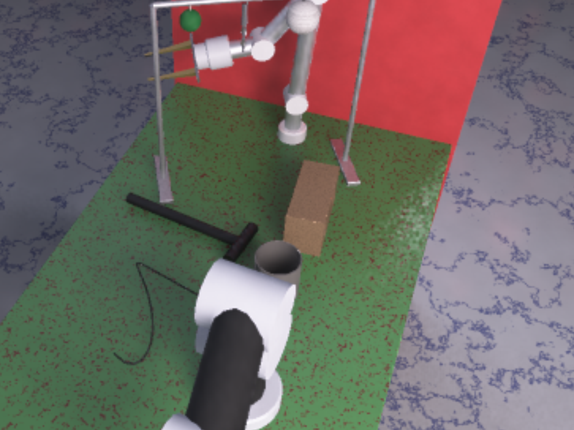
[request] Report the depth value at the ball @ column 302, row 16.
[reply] 1.43 metres
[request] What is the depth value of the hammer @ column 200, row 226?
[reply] 1.55 metres
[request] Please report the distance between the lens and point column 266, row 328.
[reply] 1.05 metres
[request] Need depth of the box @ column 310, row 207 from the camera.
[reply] 1.51 metres
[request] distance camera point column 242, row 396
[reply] 0.99 metres
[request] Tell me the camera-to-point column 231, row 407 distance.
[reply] 0.97 metres
